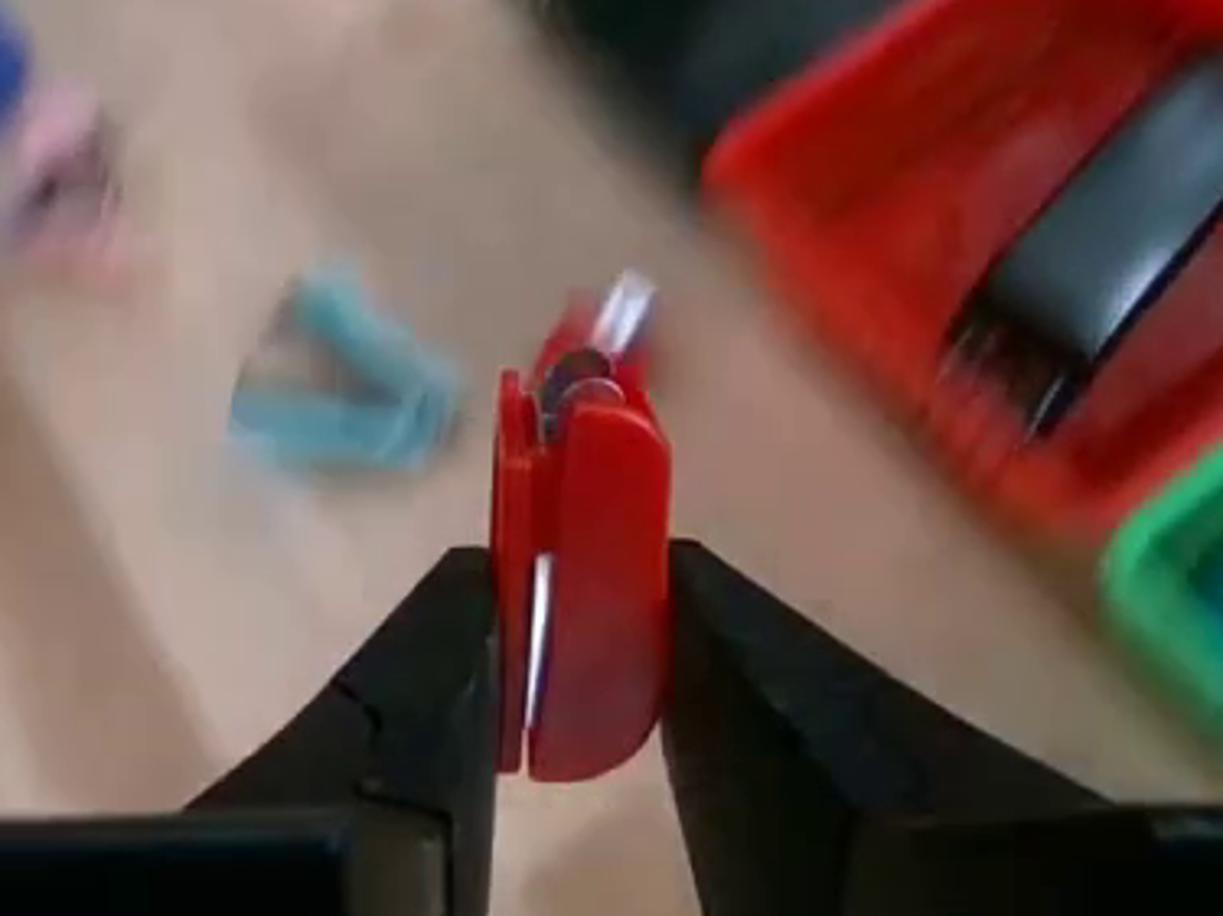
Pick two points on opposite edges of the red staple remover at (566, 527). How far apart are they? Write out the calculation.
Real size ≈ 1.5 cm
Opposite edges: (494, 526), (667, 529)
Size in pixels = sqrt((667 - 494)^2 + (529 - 526)^2) = 173 px
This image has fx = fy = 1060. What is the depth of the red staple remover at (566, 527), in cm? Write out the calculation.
Depth = focal length * real size / size in pixels = 1060 * 1.5 / 173 = 9.2 cm
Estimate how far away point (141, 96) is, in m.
0.349
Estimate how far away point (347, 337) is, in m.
0.294
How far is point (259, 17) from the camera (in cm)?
35.3
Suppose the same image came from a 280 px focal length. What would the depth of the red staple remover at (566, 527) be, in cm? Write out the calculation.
Depth = focal length * real size / size in pixels = 280 * 1.5 / 173 = 2.4 cm
